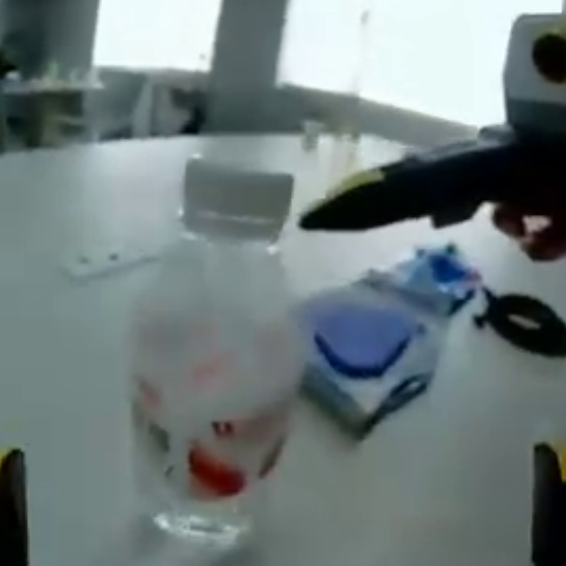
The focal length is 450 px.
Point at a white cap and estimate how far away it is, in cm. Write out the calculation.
Position in the image: (231, 201)
Endpoints: (184, 192), (288, 212)
Size in pixels = sqrt((288 - 184)^2 + (212 - 192)^2) = 106 px
Physical size ≈ 3.0 cm
Depth = focal length * physical size / size in pixels = 450 * 3.0 / 106 = 12.7 cm
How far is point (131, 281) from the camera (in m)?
0.417
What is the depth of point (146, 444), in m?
0.151
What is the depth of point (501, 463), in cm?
25.8
